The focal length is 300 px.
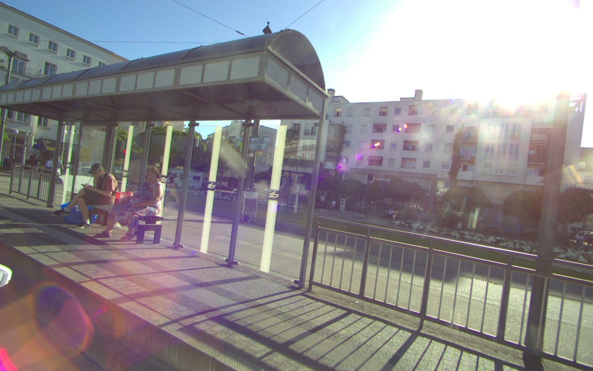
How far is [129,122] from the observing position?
643 cm

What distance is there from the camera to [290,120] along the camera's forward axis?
434 centimetres

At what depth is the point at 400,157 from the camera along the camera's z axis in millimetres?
51147

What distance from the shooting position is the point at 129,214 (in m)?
5.09

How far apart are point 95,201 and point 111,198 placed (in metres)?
0.29

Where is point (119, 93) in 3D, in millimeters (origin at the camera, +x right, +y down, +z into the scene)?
(-2468, -1332, 4213)

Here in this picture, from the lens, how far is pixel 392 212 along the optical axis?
31431 mm

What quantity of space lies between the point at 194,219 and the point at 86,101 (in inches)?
254

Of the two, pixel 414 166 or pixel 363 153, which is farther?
pixel 363 153

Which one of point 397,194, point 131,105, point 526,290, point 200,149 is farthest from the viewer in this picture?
point 200,149

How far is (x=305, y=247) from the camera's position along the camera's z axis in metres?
8.54

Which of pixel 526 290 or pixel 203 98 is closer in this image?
pixel 203 98

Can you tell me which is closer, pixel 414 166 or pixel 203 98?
pixel 203 98

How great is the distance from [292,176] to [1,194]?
26779mm

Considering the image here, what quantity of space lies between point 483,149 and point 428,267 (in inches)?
1723

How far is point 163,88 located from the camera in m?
3.72

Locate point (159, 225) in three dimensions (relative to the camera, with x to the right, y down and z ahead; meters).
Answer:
(-2.61, 0.57, 5.76)

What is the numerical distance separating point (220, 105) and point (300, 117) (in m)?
1.63

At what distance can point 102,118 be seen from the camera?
21.4ft

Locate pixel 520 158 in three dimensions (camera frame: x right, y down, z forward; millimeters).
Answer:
(30777, -4712, 42156)

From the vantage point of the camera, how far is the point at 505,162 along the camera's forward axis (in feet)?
141

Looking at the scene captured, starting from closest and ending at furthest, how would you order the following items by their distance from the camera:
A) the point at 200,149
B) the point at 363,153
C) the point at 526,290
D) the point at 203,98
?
the point at 203,98 → the point at 526,290 → the point at 200,149 → the point at 363,153

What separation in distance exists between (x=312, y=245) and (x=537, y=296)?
5.41 metres
